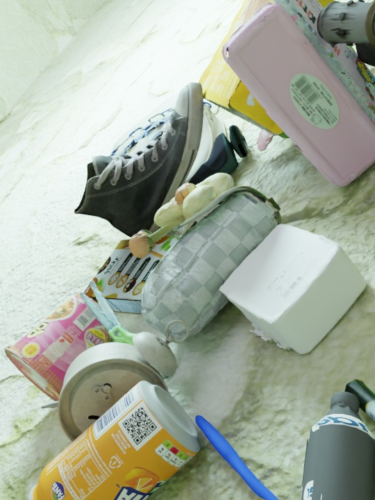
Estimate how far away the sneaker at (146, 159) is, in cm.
85.7
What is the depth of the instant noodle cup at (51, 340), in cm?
76.6
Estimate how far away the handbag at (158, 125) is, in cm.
99.5
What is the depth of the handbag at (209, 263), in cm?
66.5
